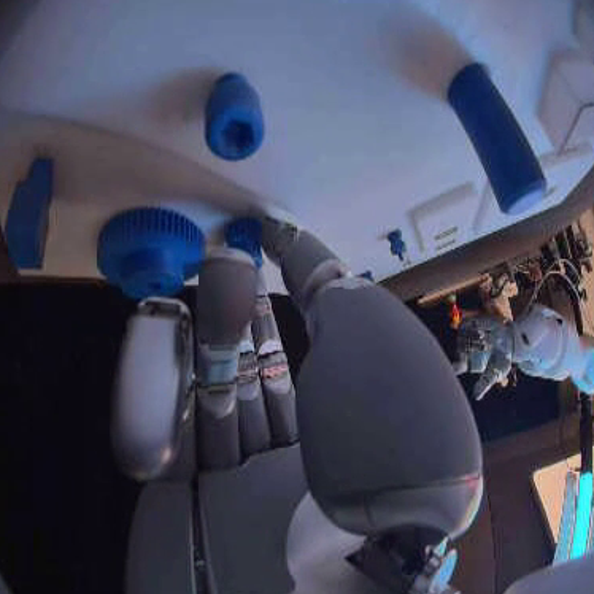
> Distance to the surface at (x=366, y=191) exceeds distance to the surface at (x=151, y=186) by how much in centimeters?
3.4 cm
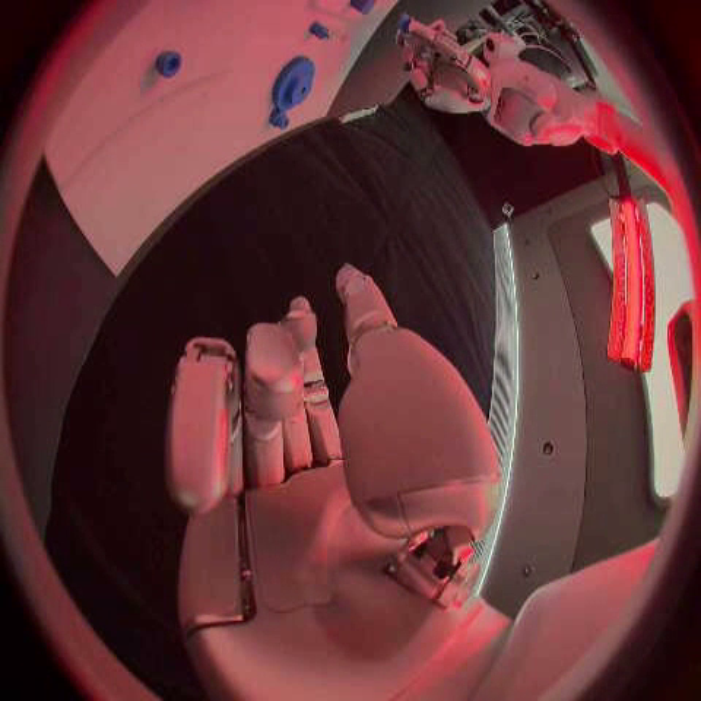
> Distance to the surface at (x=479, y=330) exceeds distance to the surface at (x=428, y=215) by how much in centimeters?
18.9 cm
